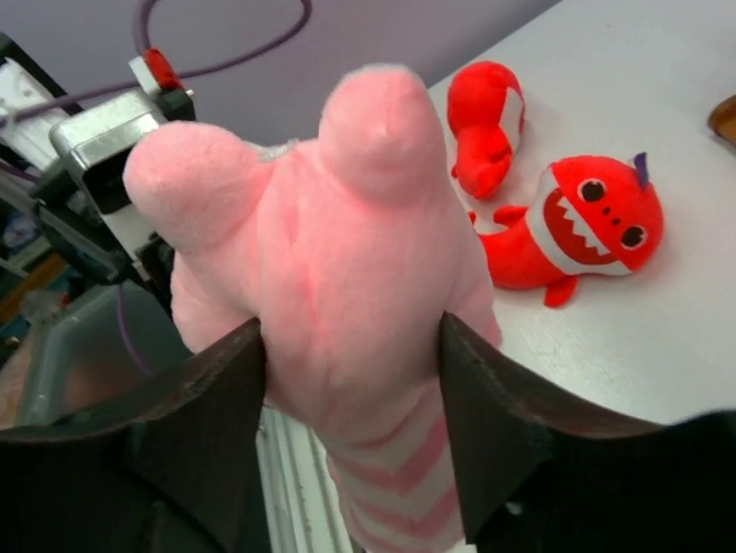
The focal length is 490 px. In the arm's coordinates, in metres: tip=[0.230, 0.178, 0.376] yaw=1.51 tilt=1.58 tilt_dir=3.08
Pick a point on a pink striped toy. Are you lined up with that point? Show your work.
Pink striped toy: pixel (336, 237)
Where the gripper would land if lowered straight down: (547, 539)
Offset right in the picture: about 0.008 m, ignoring height (the point only appears left of the landing spot because of the viewpoint)
Offset up in the picture: about 0.010 m
Picture right, in the arm's axes = (cos(yaw), sin(yaw)) = (cos(1.51), sin(1.51)) = (0.061, 0.998)
Picture up, in the arm's axes = (-sin(yaw), cos(yaw)) = (-0.998, 0.061)
Move = offset right * picture right + offset up * picture up = 0.008 * (0.061, 0.998) + 0.010 * (-0.998, 0.061) = (-0.009, 0.009) m
New position = tip + move = (0.230, 0.178) + (-0.009, 0.009) = (0.221, 0.187) m
Distance to move = sqrt((-0.009)^2 + 0.009^2) = 0.013 m
Lined up (within 0.02 m)? 0.013 < 0.02, so yes
